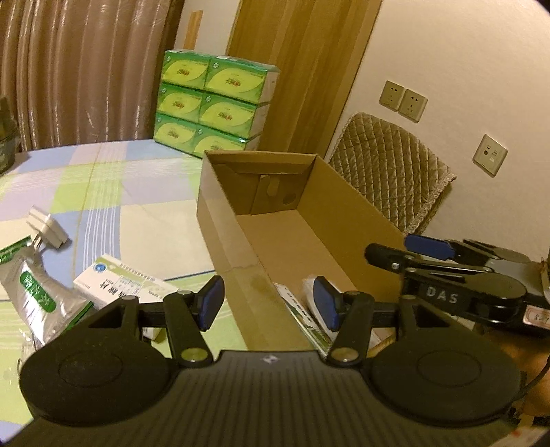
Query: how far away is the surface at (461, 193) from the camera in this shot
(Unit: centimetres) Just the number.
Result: 57.1
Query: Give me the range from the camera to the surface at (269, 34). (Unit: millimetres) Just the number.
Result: 568
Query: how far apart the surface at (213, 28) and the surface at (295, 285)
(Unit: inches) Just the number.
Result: 29.8
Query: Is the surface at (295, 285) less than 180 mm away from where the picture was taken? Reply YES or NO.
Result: NO
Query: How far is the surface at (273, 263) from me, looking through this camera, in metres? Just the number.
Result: 0.397
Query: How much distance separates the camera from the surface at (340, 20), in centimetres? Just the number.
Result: 61.6
